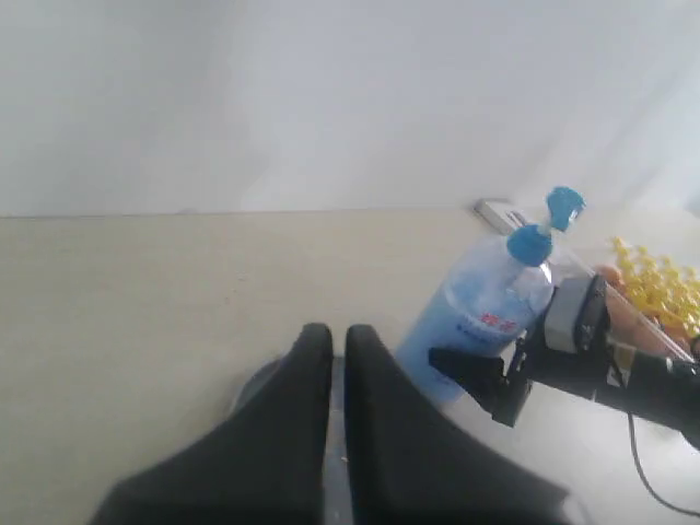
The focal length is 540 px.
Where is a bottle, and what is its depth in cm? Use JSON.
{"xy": [497, 289], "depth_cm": 46.3}
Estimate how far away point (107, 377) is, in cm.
43.2
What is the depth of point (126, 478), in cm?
37.5
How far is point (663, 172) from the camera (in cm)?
127.2
